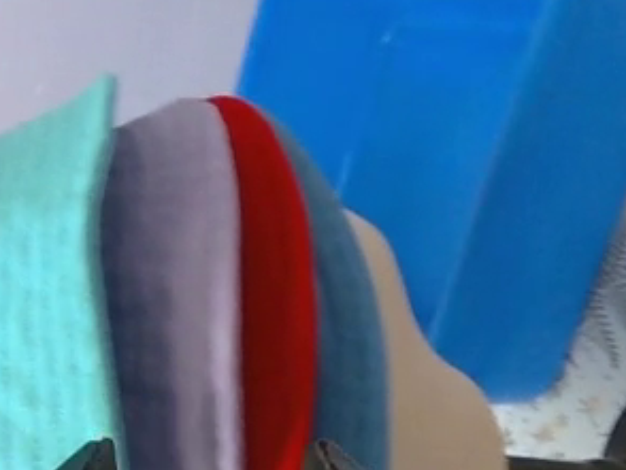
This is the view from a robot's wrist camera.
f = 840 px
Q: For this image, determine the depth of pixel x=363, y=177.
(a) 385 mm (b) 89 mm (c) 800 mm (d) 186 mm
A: c
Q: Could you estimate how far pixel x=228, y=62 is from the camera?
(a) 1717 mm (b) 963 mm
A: b
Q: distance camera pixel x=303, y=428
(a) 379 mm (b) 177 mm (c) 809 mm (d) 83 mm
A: b
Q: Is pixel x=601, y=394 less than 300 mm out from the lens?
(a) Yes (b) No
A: b
